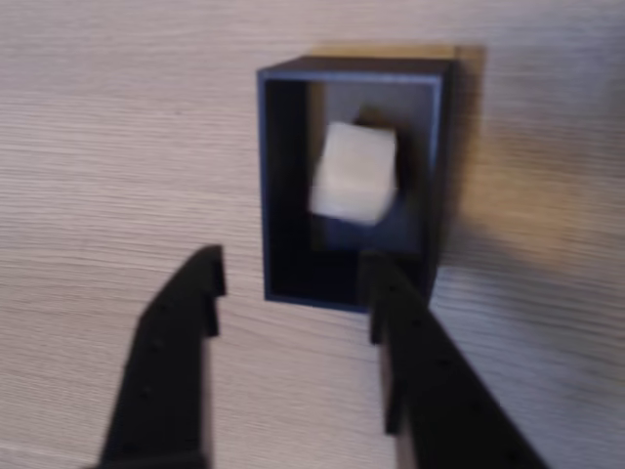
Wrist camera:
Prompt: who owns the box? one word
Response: Unknown

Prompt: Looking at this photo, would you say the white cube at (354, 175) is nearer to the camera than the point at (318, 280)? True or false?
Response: true

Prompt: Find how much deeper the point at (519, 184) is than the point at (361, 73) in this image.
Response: around 25 mm

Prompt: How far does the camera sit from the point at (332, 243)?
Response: around 171 mm

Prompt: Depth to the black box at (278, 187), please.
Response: around 145 mm

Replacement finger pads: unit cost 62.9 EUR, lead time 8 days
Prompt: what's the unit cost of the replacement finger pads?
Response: 62.9 EUR

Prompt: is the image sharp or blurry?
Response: Blurry, out of focus

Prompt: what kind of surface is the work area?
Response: It's a light surface with a wood-grain look.

